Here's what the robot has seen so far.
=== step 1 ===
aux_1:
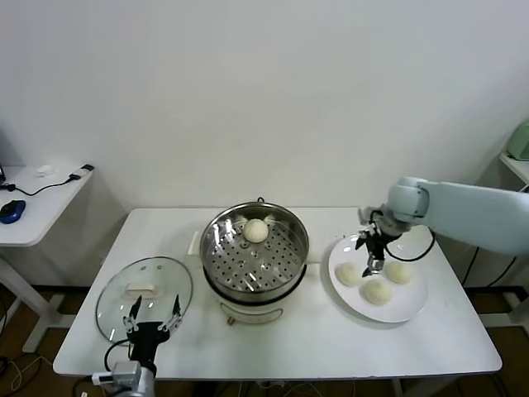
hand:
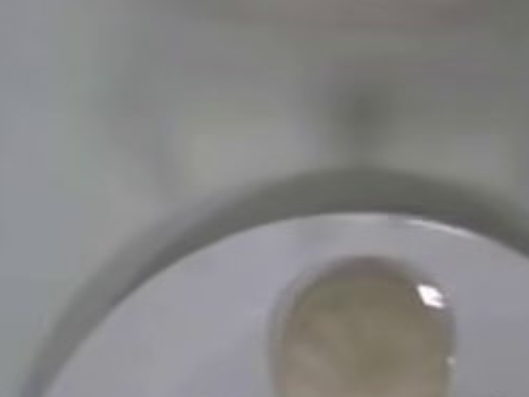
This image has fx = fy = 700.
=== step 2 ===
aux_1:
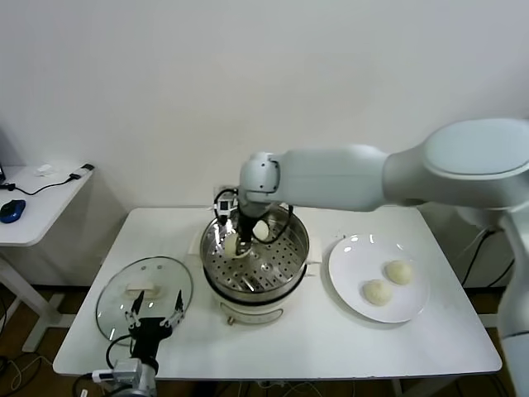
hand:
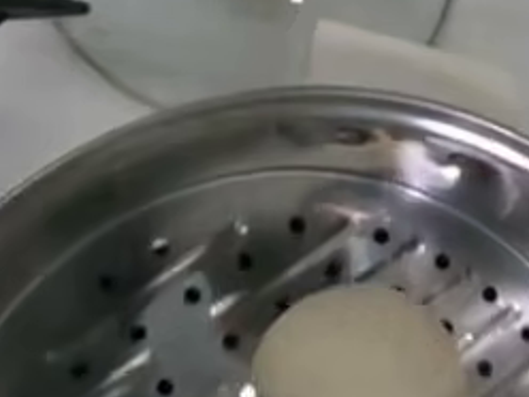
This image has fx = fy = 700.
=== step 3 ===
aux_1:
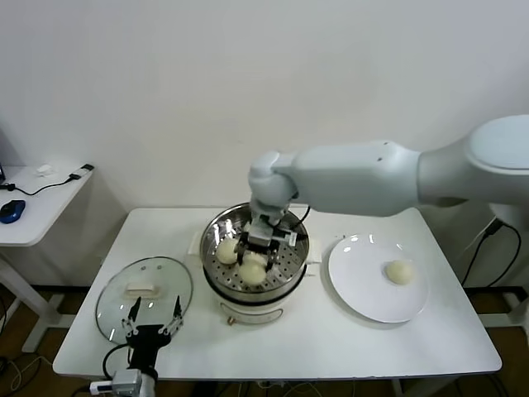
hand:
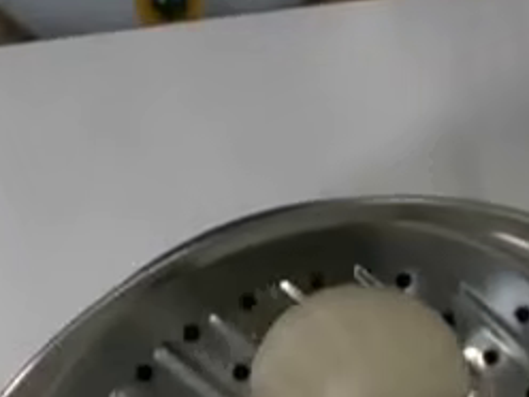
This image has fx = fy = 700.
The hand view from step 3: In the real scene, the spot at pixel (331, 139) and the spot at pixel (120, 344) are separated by 21 cm, point to point.
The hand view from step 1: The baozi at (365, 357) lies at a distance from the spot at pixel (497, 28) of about 17 cm.
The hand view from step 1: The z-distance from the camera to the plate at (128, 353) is 30 cm.
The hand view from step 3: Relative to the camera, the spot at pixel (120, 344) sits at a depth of 26 cm.
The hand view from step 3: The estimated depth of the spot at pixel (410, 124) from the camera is 44 cm.
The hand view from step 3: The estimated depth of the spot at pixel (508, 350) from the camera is 28 cm.
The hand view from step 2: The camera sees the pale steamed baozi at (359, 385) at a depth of 22 cm.
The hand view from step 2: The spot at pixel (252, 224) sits 27 cm from the camera.
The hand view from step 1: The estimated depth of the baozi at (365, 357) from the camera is 31 cm.
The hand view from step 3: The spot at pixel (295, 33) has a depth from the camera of 43 cm.
